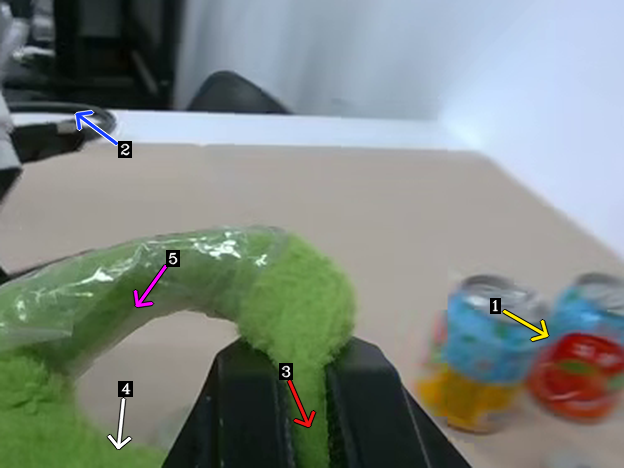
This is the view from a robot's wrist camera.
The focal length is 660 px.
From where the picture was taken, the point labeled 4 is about 9.6 cm away.
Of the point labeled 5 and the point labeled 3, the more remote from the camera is the point labeled 5.
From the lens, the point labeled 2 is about 25.5 cm away.
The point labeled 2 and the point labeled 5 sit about 17.1 cm from each other.
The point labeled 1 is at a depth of 40.3 cm.
